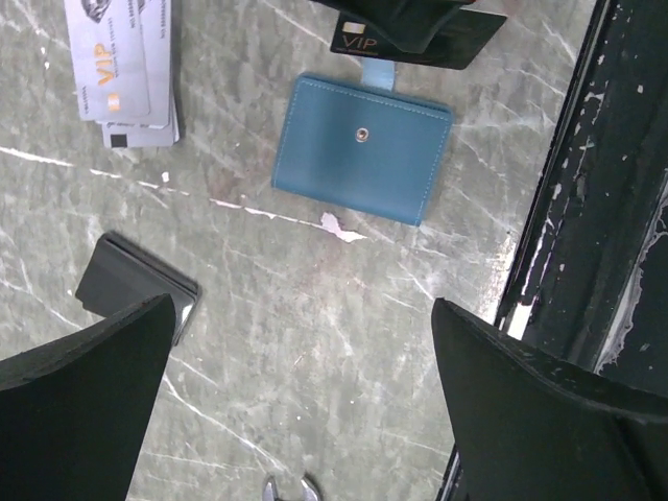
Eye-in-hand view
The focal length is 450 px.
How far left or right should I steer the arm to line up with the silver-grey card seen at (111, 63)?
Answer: 5.5 inches left.
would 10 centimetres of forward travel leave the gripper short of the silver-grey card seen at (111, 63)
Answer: Yep.
